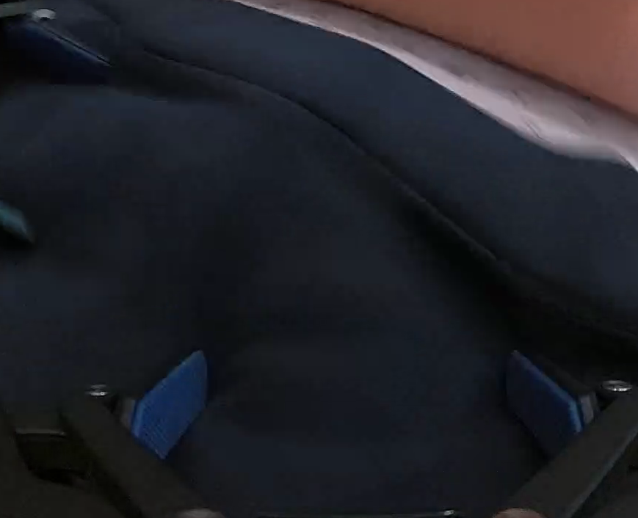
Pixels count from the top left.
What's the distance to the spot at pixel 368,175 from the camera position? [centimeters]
14.9 centimeters.
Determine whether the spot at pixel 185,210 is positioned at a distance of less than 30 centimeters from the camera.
Yes.
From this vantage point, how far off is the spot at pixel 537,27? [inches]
8.7 inches.
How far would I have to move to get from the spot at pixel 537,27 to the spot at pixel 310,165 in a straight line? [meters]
0.148 meters.
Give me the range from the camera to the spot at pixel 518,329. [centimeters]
13.0 centimeters.
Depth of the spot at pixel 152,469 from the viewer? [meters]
0.068 meters.
